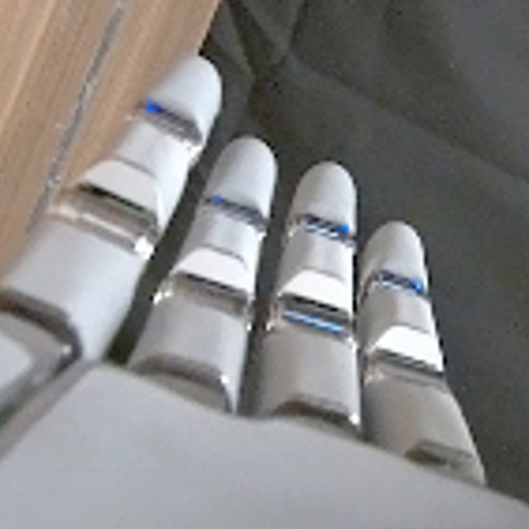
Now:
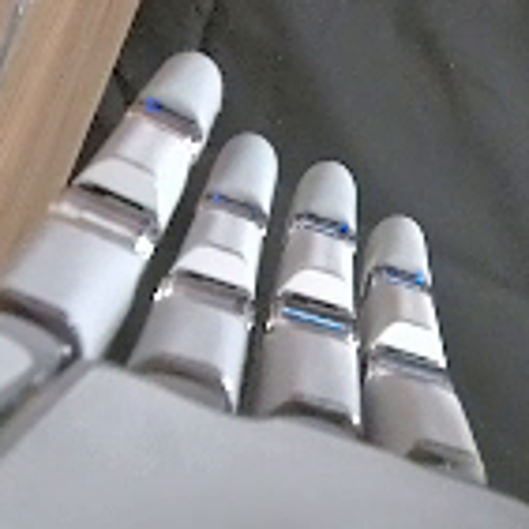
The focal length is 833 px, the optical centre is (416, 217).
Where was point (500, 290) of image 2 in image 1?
out of view
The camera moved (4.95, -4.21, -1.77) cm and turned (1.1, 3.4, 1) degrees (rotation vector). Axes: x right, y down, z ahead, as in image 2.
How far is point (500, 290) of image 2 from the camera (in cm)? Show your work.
Same point in image 1: out of view, so can't triangulate
Depth by eye ~ 77.3 cm
